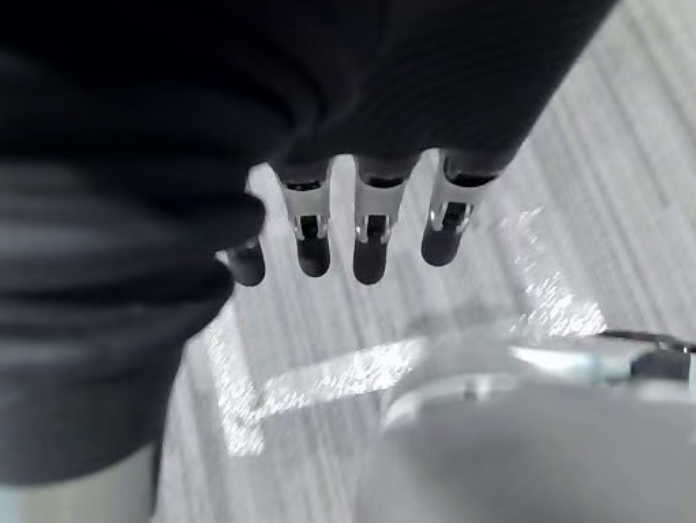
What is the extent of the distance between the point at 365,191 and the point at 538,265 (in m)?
0.538

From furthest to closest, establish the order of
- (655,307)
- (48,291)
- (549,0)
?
(655,307)
(549,0)
(48,291)

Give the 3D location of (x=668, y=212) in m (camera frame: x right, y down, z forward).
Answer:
(0.421, -0.062, 0.615)

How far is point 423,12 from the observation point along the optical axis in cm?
6.9

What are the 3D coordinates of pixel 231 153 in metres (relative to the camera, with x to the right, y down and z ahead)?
(-0.017, -0.016, 0.063)

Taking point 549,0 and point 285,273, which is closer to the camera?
point 549,0

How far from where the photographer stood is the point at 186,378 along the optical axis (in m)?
0.683

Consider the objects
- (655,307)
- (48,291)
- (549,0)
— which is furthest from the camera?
(655,307)

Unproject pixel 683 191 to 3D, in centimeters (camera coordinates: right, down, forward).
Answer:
(43.9, -8.9, 61.6)

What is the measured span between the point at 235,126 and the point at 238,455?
0.697m

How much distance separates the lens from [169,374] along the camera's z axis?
2.74 inches

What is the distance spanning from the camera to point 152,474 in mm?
74

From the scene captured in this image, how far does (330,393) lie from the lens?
64.9cm

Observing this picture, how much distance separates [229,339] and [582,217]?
547 millimetres

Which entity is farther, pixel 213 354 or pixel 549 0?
pixel 213 354

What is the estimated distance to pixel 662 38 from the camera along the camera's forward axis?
65.6cm

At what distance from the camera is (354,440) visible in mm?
632

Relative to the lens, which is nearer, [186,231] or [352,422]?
[186,231]

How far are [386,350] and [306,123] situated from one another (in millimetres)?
595

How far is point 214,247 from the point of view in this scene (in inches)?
2.59

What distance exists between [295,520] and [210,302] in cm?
68.3

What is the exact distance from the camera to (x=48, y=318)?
5.2 cm

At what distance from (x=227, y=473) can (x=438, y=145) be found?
0.691 metres
